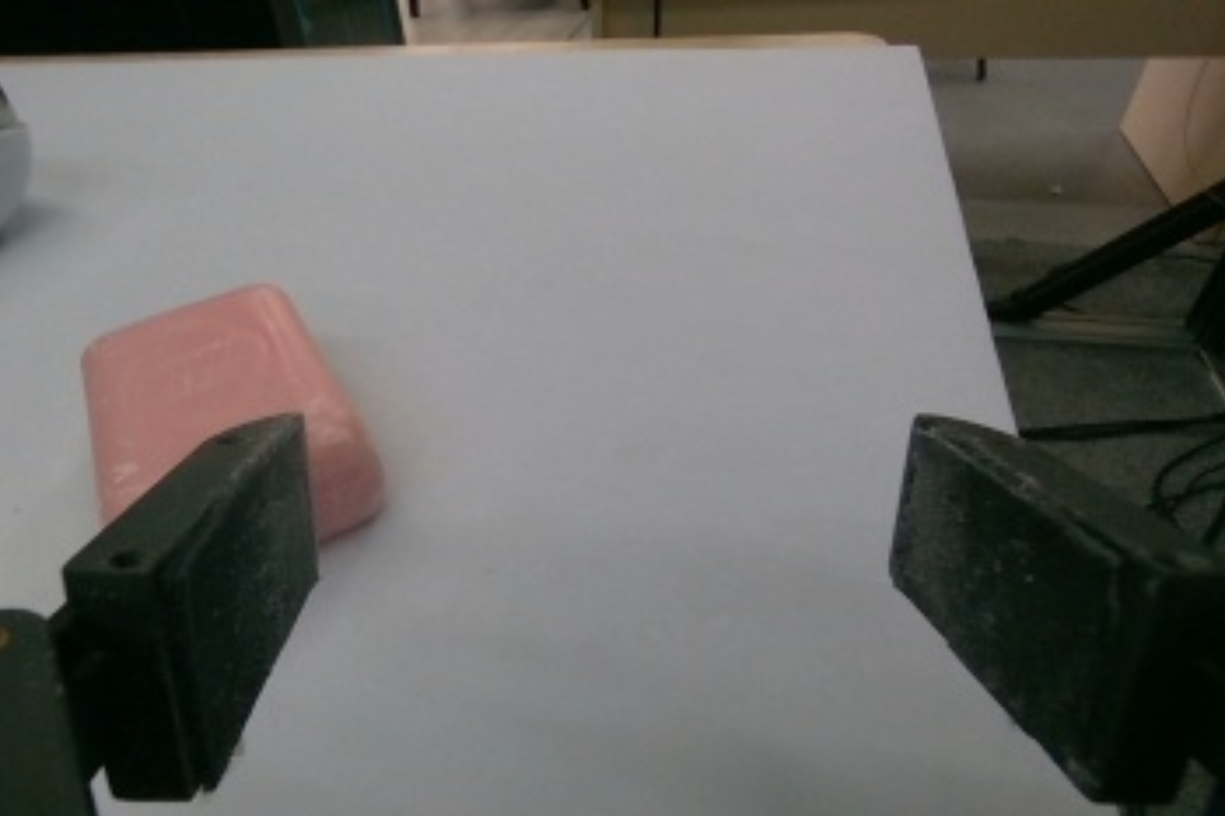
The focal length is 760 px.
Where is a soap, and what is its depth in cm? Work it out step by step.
Location: (215, 365)
Opposite edges: (91, 437), (351, 403)
Size in pixels = sqrt((351 - 91)^2 + (437 - 403)^2) = 262 px
Real size ≈ 5.4 cm
Depth = focal length * real size / size in pixels = 760 * 5.4 / 262 = 15.7 cm
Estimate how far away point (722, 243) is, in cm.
23.7
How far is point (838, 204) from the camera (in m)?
0.246
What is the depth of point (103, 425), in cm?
15.7
